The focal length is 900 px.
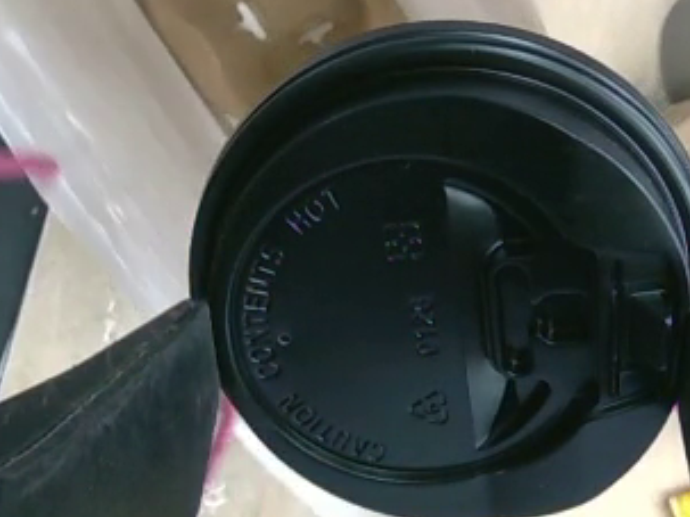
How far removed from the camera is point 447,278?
0.461 feet

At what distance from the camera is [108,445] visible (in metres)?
0.101

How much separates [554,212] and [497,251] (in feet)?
0.035

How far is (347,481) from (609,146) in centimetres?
7.3

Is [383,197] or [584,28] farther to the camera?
[584,28]

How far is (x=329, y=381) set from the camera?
15.0 centimetres

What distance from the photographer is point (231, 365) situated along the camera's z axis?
0.149 meters

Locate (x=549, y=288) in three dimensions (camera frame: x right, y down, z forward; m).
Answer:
(0.032, 0.005, 0.138)

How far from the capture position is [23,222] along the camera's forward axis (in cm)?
46.5

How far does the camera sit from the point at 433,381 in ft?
0.486

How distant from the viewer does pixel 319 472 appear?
0.159 m

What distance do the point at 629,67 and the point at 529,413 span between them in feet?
1.562

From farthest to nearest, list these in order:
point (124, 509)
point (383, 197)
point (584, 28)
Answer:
1. point (584, 28)
2. point (383, 197)
3. point (124, 509)

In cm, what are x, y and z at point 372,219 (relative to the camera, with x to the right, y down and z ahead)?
(0.4, -0.6, 13.7)

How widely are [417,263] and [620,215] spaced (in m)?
0.032

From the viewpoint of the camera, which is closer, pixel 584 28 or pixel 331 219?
pixel 331 219

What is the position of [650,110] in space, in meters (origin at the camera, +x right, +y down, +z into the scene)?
(0.049, -0.023, 0.137)

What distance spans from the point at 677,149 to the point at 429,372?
2.13 inches

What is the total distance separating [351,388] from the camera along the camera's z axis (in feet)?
0.494

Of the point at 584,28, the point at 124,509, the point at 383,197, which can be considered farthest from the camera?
the point at 584,28

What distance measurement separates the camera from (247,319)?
146 millimetres

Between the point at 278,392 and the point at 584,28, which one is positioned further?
the point at 584,28

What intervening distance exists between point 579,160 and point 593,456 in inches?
2.04
